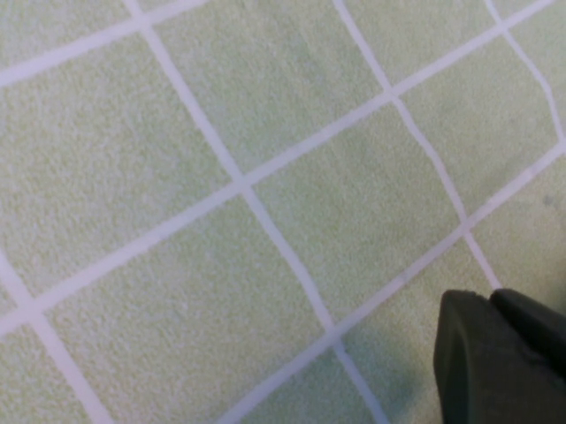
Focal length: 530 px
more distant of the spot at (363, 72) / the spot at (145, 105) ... The spot at (363, 72).
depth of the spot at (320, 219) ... 12.0 cm.
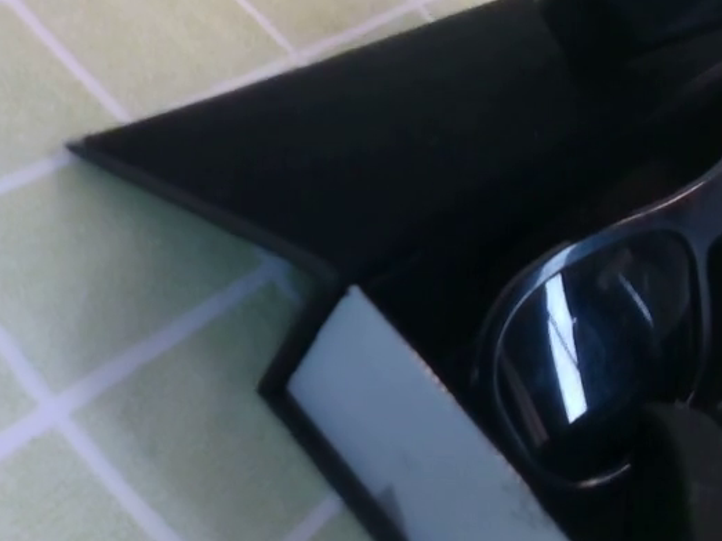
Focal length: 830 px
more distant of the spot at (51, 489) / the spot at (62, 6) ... The spot at (62, 6).
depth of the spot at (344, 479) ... 13.4 cm.
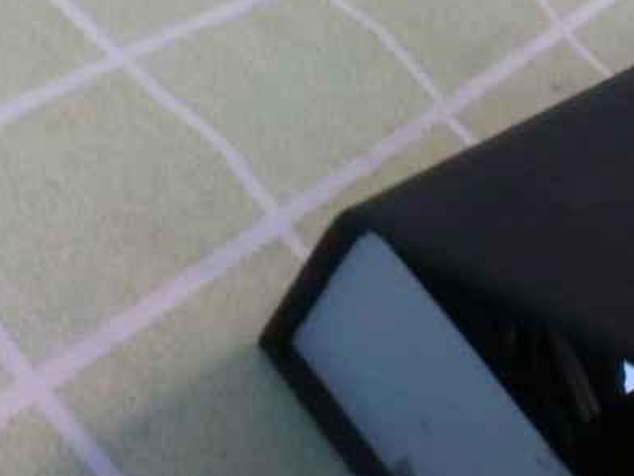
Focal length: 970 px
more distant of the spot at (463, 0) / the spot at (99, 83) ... The spot at (463, 0).
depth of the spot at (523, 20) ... 21.1 cm.
